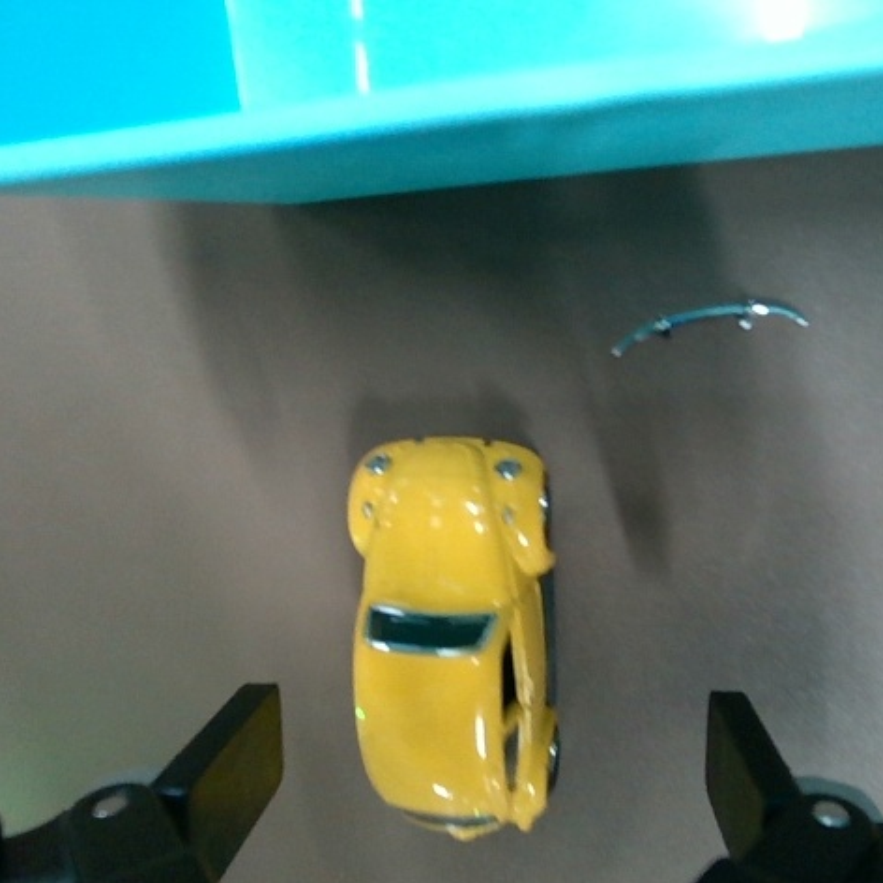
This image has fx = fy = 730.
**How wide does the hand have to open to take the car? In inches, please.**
2.0

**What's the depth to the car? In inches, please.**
6.5

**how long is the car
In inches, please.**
4.0

